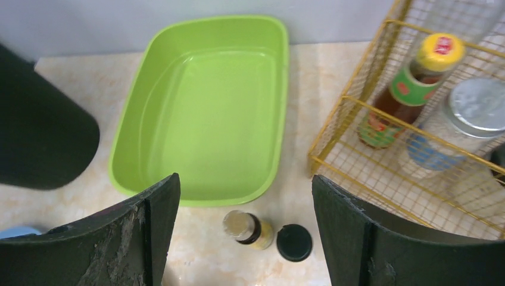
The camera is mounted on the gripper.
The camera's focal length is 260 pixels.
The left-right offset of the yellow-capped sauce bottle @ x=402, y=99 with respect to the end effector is 6.3 inches to the right.
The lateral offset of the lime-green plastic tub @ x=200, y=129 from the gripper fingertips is 3.7 inches to the left.
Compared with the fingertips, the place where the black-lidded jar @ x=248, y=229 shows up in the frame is lower.
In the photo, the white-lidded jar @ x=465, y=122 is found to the right of the gripper.
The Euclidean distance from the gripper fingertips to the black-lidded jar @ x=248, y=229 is 5.0 inches.
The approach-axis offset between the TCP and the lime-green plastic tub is 10.3 inches.
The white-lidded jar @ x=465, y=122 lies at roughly 9.0 inches from the camera.
